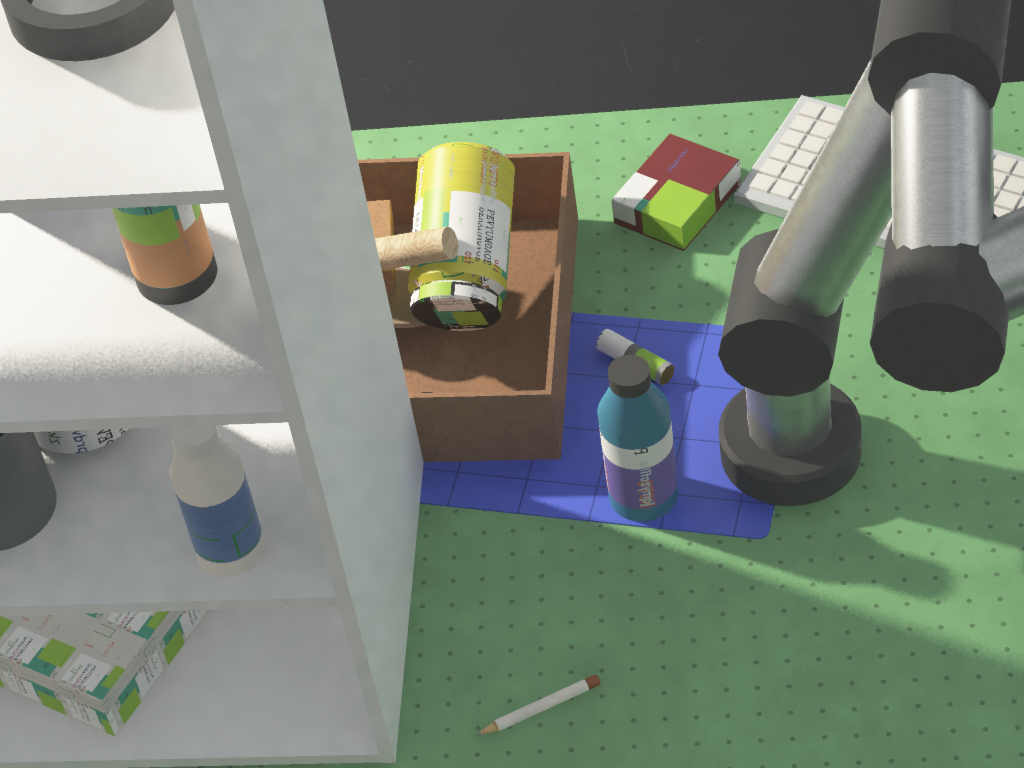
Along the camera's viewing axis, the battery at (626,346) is two hundred centimetres out.
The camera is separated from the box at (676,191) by two hundred ten centimetres.
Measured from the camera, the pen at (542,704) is one hundred eighty centimetres away.
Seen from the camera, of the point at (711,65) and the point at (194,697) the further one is the point at (711,65).
